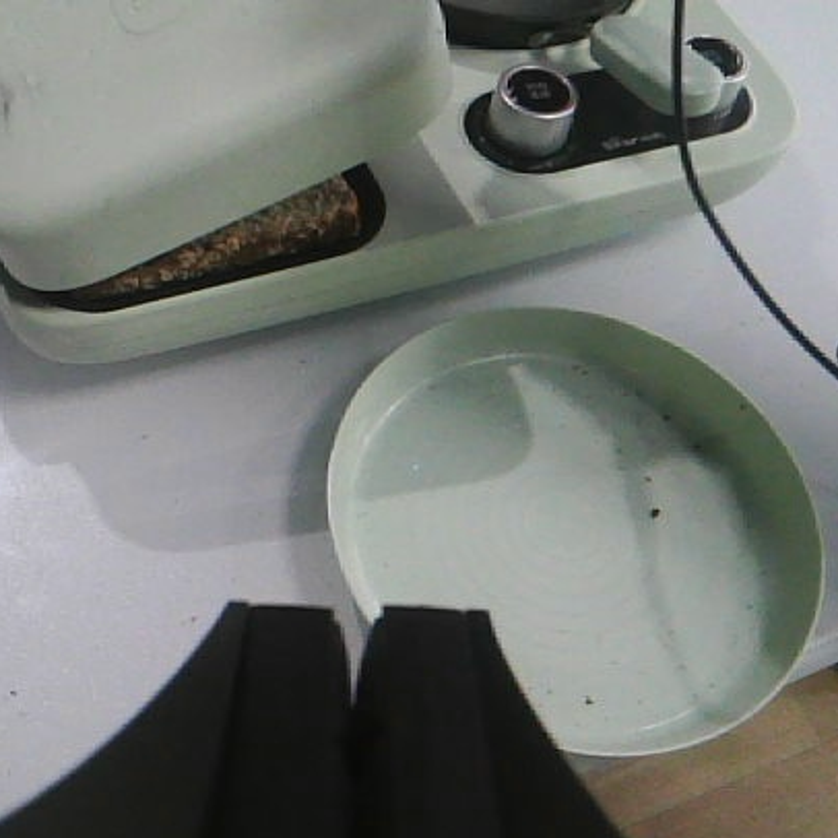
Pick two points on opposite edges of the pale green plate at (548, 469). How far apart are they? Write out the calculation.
Real size: about 18.1 cm
Edge pixels: (368, 379), (793, 661)
Size in pixels = sqrt((793 - 368)^2 + (661 - 379)^2) = 510 px
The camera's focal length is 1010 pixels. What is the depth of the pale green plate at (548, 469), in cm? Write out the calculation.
Distance from the camera = focal length * real size / size in pixels = 1010 * 18.1 / 510 = 35.8 cm
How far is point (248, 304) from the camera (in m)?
0.367
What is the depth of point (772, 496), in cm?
39.0
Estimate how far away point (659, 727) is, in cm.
34.2
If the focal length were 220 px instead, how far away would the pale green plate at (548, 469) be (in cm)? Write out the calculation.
Distance from the camera = focal length * real size / size in pixels = 220 * 18.1 / 510 = 7.8 cm
